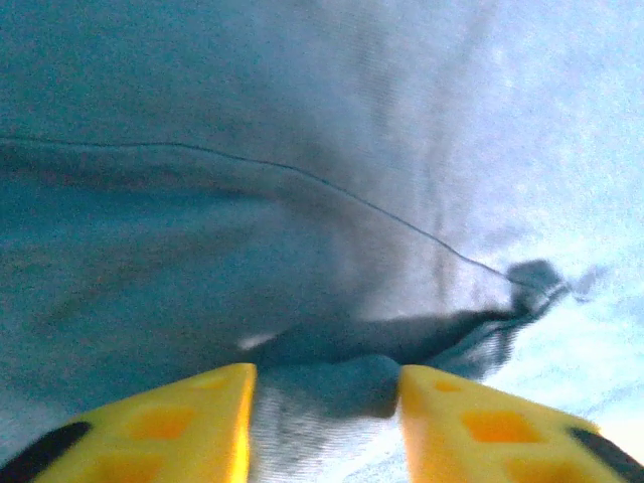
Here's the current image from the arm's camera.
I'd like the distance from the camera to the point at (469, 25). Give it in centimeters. ~8.5 cm
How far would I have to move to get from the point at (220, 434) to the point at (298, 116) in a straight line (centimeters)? ~6.2 cm
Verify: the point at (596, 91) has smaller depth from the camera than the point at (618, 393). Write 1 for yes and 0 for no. 1
